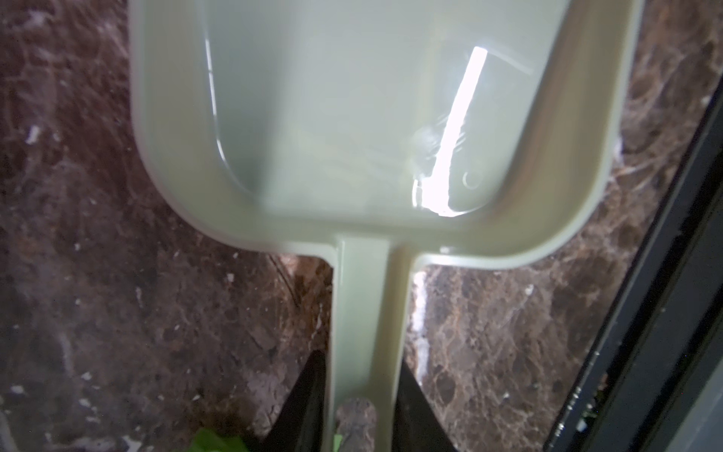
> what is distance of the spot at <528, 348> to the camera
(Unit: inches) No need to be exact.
It's about 4 in away.
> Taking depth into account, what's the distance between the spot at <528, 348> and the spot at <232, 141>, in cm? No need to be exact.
Best guess: 14 cm.
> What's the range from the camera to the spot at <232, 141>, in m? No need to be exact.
0.08 m or so.
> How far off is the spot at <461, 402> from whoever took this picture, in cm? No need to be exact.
Around 11 cm.
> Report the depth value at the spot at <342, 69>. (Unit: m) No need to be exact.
About 0.08 m from the camera.
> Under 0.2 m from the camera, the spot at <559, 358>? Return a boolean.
True
